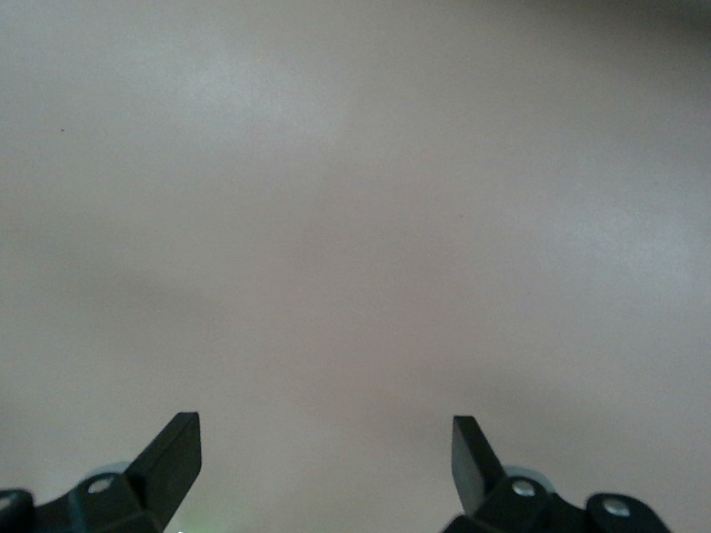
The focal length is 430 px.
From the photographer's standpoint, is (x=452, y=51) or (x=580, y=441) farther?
(x=580, y=441)

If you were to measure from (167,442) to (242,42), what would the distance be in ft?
1.728

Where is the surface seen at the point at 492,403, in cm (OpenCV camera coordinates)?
(17.5, 17.6, 55.8)

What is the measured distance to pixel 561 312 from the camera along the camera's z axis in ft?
1.768

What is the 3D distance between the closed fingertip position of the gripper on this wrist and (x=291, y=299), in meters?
0.404

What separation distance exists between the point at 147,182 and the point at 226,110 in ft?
0.458

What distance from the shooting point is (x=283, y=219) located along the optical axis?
0.548m

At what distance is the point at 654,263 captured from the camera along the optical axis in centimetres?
52.5

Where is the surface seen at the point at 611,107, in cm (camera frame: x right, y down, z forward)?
(30.2, -19.2, 50.8)

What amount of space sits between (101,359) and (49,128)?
314 millimetres

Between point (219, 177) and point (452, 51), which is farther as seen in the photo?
point (219, 177)

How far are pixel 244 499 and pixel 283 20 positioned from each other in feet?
2.081

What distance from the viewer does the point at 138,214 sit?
1.837 feet

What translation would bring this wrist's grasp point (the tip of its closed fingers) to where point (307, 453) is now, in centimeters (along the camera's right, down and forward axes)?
(-5.9, 19.3, 41.9)

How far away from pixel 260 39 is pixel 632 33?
0.442 meters

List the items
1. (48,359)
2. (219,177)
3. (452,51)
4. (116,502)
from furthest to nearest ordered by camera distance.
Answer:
1. (48,359)
2. (219,177)
3. (452,51)
4. (116,502)

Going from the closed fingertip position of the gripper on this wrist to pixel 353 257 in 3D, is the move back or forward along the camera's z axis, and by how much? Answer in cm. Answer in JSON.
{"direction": "forward", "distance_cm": 38.4}

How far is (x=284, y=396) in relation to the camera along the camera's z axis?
576mm

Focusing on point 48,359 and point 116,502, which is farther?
point 48,359

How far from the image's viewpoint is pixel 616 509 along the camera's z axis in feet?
0.310

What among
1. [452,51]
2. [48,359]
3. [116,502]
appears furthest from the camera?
[48,359]

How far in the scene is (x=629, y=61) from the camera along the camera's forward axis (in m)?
0.501

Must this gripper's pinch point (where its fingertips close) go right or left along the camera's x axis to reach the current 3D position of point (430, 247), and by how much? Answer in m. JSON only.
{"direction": "right", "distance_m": 0.101}

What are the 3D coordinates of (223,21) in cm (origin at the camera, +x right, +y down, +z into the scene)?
(-16.6, -30.5, 52.6)

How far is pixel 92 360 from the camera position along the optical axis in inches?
23.14

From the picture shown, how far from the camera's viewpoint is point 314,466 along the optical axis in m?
0.584

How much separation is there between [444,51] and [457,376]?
1.327ft
